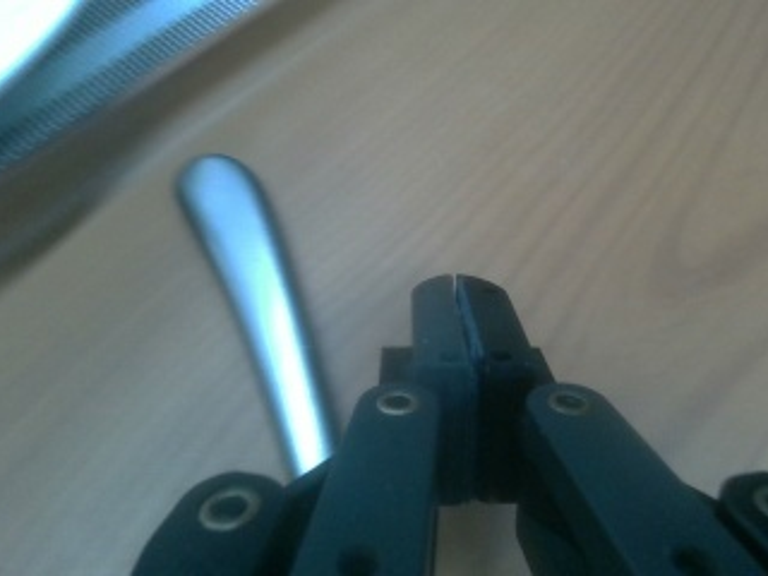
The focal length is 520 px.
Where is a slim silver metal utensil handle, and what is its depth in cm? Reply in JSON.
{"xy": [255, 308], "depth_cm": 11.2}
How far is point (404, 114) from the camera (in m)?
0.14
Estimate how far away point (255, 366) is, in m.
0.11
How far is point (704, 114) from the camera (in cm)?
15.1
